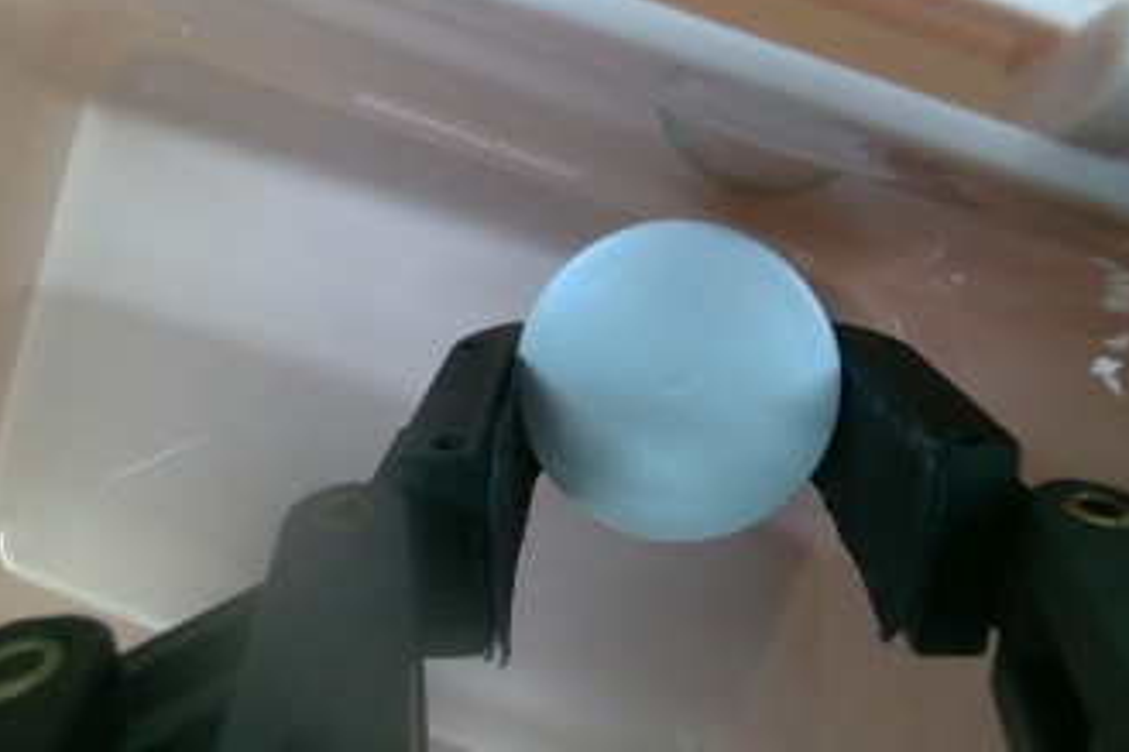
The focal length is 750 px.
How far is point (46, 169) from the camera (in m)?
0.180
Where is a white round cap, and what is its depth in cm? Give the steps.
Location: (681, 351)
Edges: (523, 381), (839, 381)
Size in pixels = 839 - 523 = 316 px
Actual size: about 3.7 cm
Depth = focal length * actual size / size in pixels = 750 * 3.7 / 316 = 8.8 cm
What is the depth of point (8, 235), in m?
0.179
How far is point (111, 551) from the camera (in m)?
0.194
